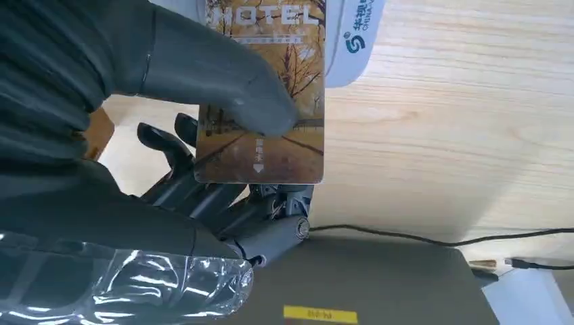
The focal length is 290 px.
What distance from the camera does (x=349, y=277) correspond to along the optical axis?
1.177ft

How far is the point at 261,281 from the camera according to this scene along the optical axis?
1.129ft
